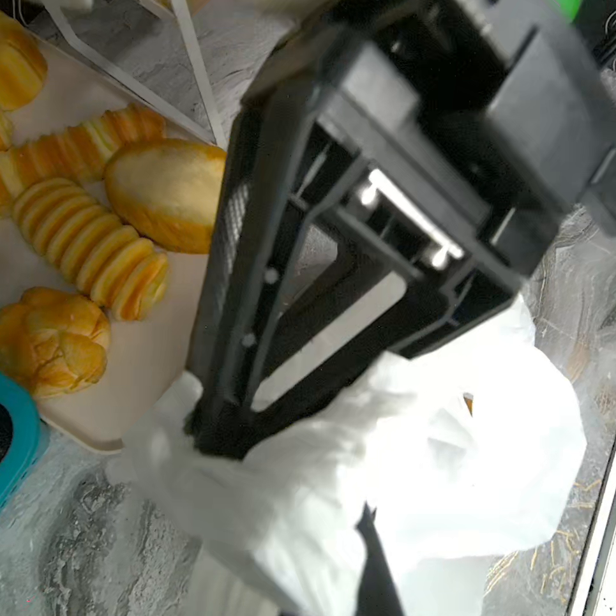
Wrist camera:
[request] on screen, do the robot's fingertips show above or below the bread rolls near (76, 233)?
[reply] below
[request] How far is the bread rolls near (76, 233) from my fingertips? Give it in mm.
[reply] 361
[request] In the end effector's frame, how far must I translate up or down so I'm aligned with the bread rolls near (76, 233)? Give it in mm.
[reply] down by 46
